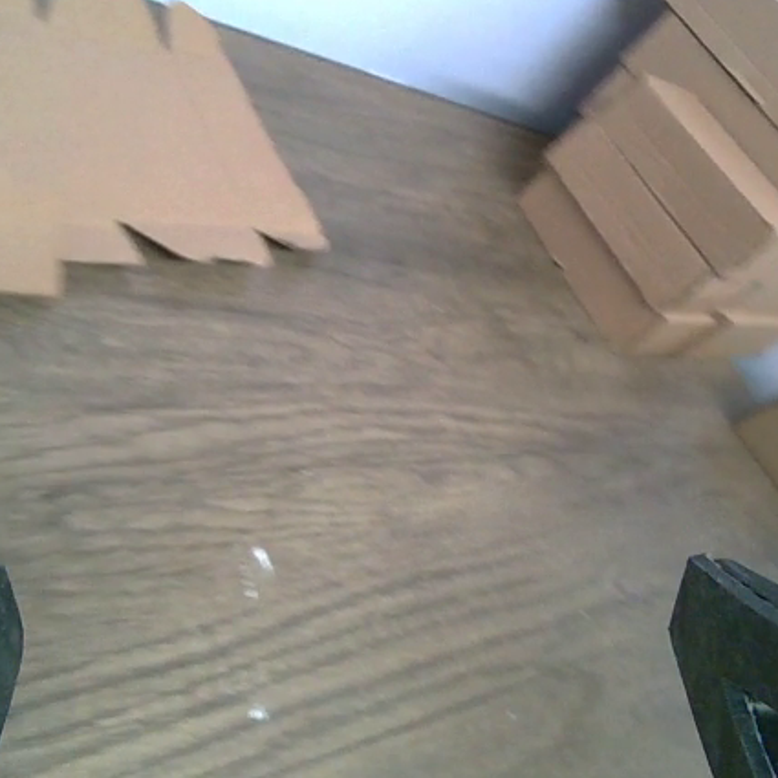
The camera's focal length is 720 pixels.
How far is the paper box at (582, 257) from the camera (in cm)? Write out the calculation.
True span: about 19.5 cm
Edge pixels: (522, 202), (679, 347)
Span in the image = sqrt((679 - 522)^2 + (347 - 202)^2) = 214 px
Distance from the camera = focal length * true span / span in the image = 720 * 19.5 / 214 = 65.6 cm
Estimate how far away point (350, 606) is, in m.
0.329
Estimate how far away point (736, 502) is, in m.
0.578
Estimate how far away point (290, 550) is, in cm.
33.0
